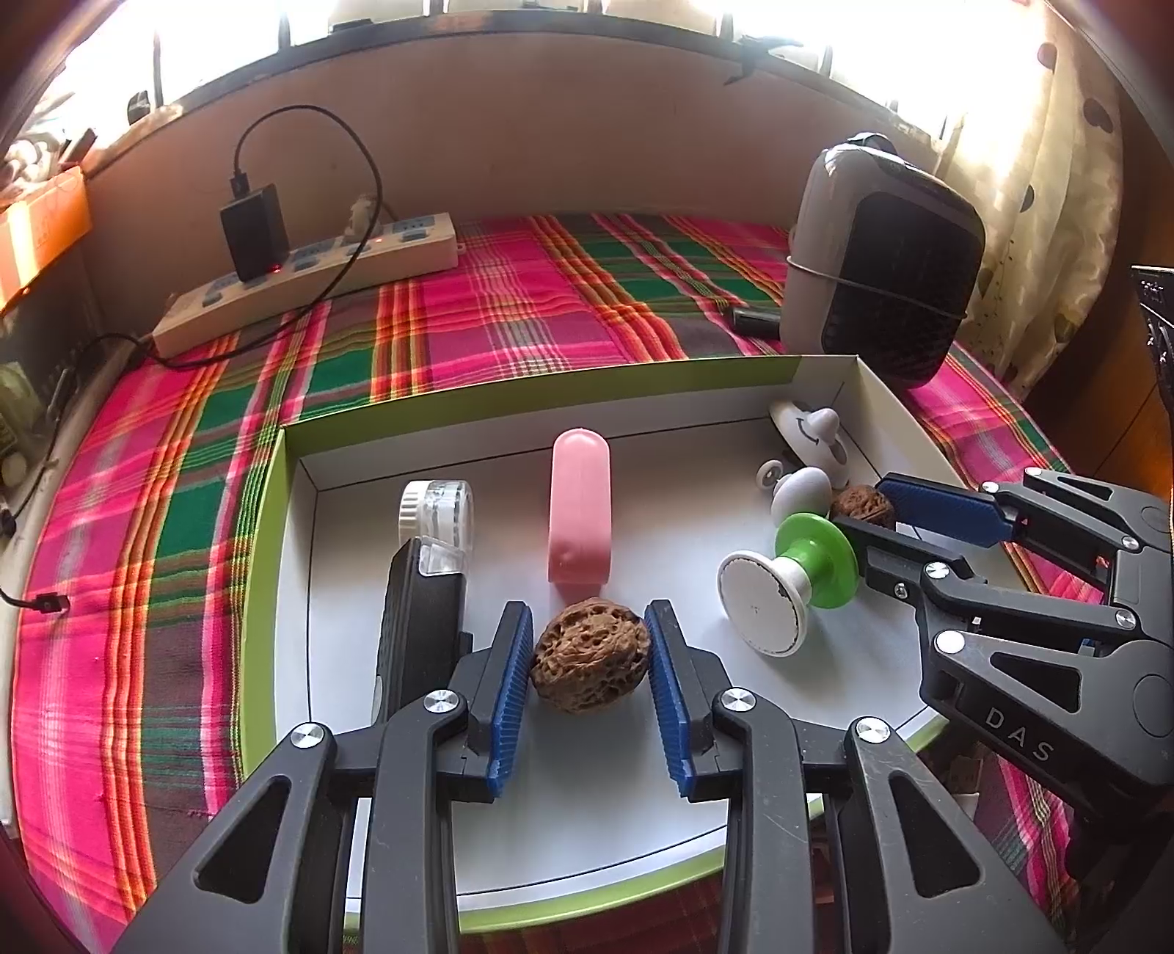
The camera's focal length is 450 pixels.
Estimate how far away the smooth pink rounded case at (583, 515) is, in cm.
13.1
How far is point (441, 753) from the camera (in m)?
0.068
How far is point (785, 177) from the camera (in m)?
0.385
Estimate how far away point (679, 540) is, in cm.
15.0
